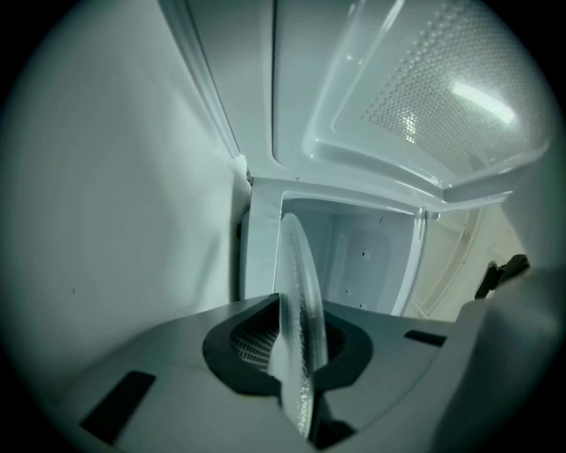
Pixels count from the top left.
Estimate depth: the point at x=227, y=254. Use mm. 123 mm
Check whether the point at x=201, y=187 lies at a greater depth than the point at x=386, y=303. No
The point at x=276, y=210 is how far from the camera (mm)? 113 mm
